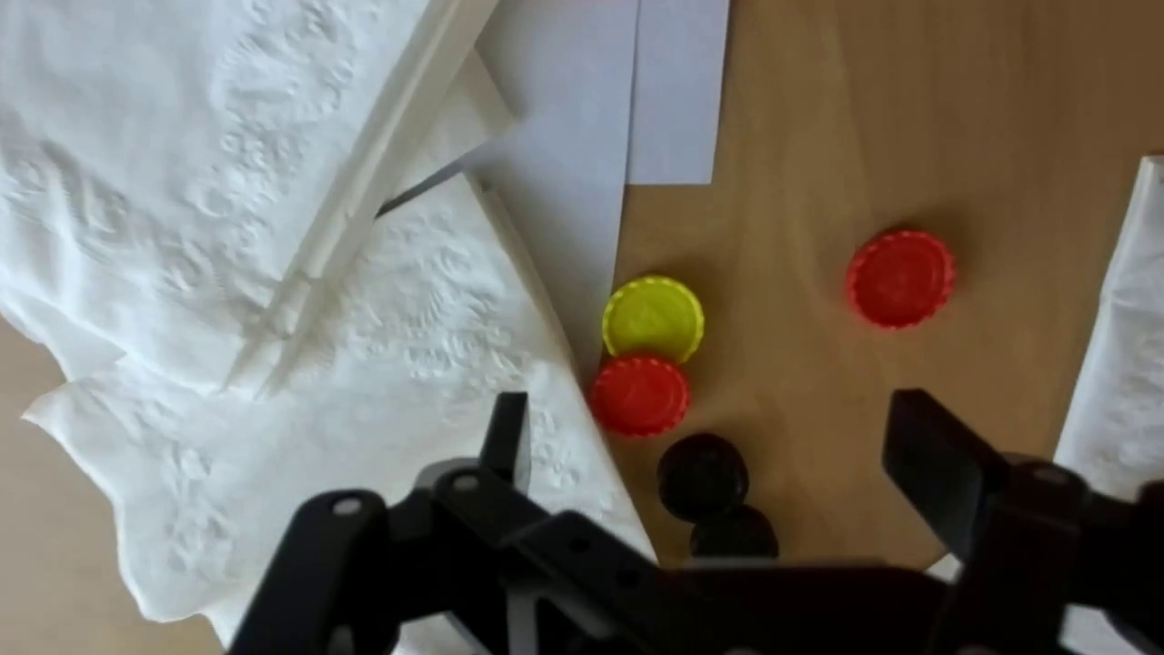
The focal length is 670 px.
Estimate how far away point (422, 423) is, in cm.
20.8
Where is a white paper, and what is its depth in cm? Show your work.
Position in the image: (680, 44)
Opposite edges: (634, 88), (720, 95)
Apparent size = √((720 − 634)² + (95 − 88)²) = 86 px
Real size ≈ 2.4 cm
Depth = focal length × real size ÷ apparent size = 670 × 2.4 ÷ 86 = 18.7 cm
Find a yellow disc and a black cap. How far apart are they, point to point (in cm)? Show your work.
Yellow disc: at (652, 317), depth ≈ 20.8 cm
Black cap: at (701, 465), depth ≈ 22.4 cm
Difference across the image ≈ 5.3 cm
Depth difference = 22.4 − 20.8 = 1.6 cm
Straight-line distance = √(difference across the image² + depth difference²) = √(5.3² + 1.6²) = 5.5 cm
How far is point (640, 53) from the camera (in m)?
0.183
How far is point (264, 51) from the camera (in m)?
0.162
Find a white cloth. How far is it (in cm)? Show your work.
Position in the image: (438, 333)
Opposite edges: (131, 589), (568, 356)
Apparent size = √((568 − 131)² + (589 − 356)²) = 495 px
Real size ≈ 16.0 cm
Depth = focal length × real size ÷ apparent size = 670 × 16.0 ÷ 495 = 21.7 cm
